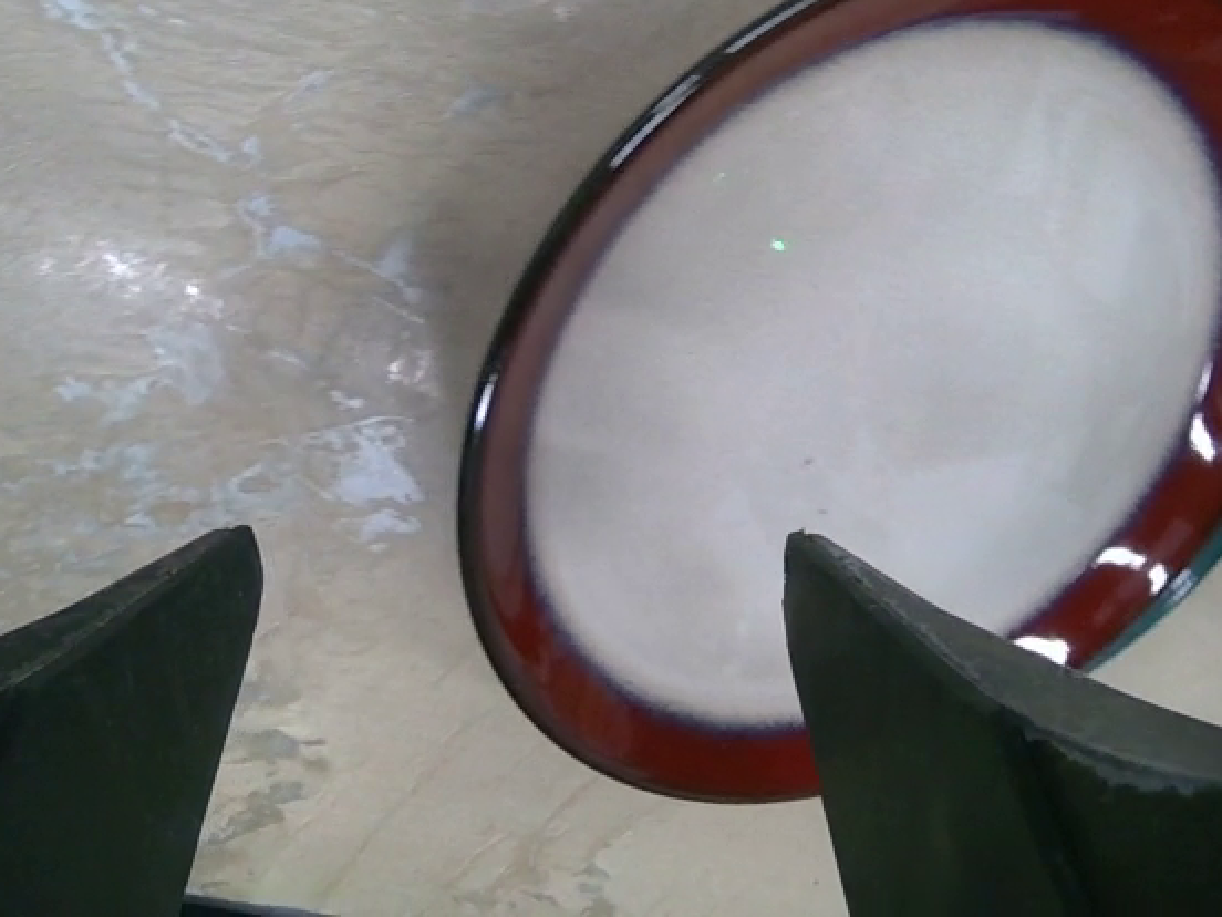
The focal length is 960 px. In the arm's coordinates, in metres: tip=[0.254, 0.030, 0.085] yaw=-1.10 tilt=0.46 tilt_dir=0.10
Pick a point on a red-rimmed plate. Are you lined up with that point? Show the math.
Red-rimmed plate: pixel (694, 734)
Where the gripper would land: (472, 361)
Gap right in the picture ≈ 0.049 m
Gap up in the picture ≈ -0.090 m
Picture right, in the arm's axes = (cos(yaw), sin(yaw)) = (cos(-1.10), sin(-1.10)) = (0.454, -0.891)
Picture up, in the arm's axes = (-sin(yaw), cos(yaw)) = (0.891, 0.454)
Move = gap right · picture right + gap up · picture up = 0.049 · (0.454, -0.891) + (-0.090) · (0.891, 0.454) = (-0.058, -0.085) m
New position = tip + move = (0.254, 0.030) + (-0.058, -0.085) = (0.196, -0.055) m
Distance to move = √((-0.058)² + (-0.085)²) = 0.103 m
Lined up (within 0.02 m)? 0.103 ≥ 0.02, so no
